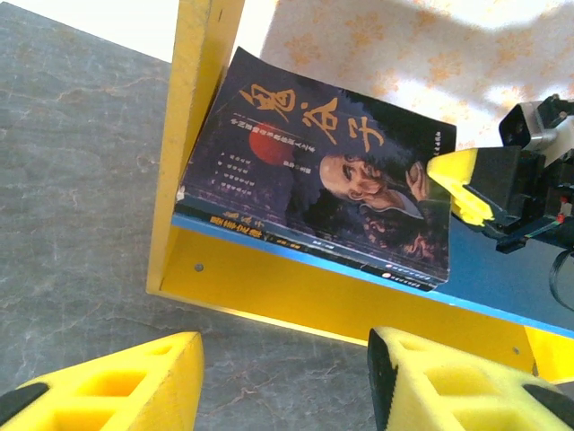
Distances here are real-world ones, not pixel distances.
Measure the point at (564,194) to the point at (72,222), straight line. Tell me briefly.
=> They're about 437 millimetres apart.
Which has the larger depth value, the point at (560,162) or the point at (430,96)? Tell me briefly.
=> That's the point at (430,96).
between the point at (362,417) and the point at (564,194) which is further from camera
Tell me briefly.
=> The point at (362,417) is more distant.
Give the depth of the point at (72,222) relative to the camera. Tell me briefly.
=> Looks like 365 millimetres.
the depth at the point at (385,129)? Tell me briefly.
=> That's 306 millimetres.
What is the distance between the camera and the point at (404,412)? Tell me briefly.
=> It's about 67 millimetres away.
Can you measure the point at (430,96) to the point at (362,417)? Tell me briefly.
=> Best guess: 498 millimetres.
Tell me how far it is between the point at (385,129) and the point at (404,412). Tell me briefly.
=> I get 272 millimetres.
